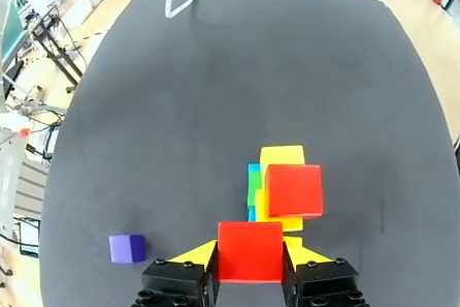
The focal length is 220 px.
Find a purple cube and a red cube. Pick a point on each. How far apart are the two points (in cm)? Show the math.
Purple cube: at (126, 248), depth ≈ 18.1 cm
Red cube: at (294, 186), depth ≈ 11.9 cm
Gap across the image ≈ 17.1 cm
Depth gap = 18.1 - 11.9 = 6.2 cm
Total distance = sqrt(gap across the image^2 + depth gap^2) = sqrt(17.1^2 + 6.2^2) = 18.2 cm
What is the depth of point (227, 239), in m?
0.10
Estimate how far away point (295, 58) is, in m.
0.30
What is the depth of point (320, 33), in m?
0.32
